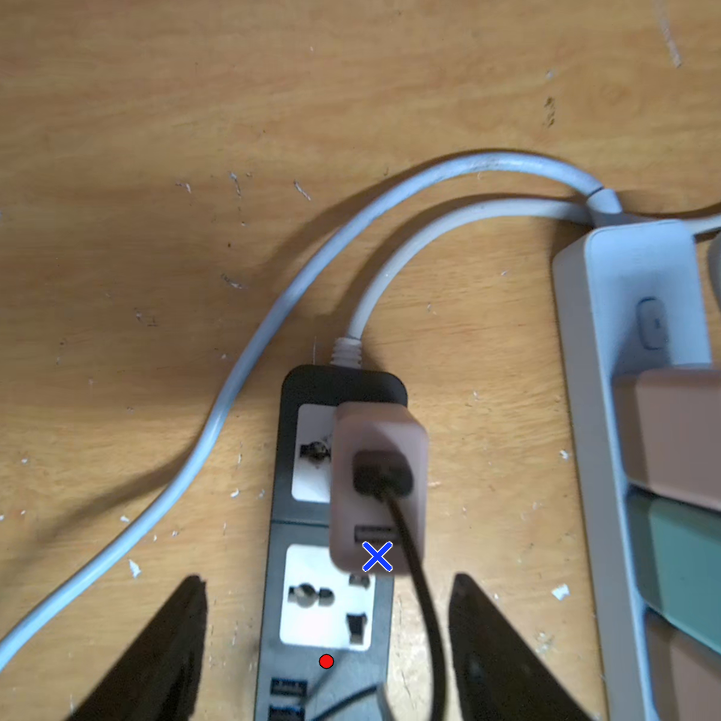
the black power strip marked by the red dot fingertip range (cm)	7.5
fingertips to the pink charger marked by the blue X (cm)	2.0
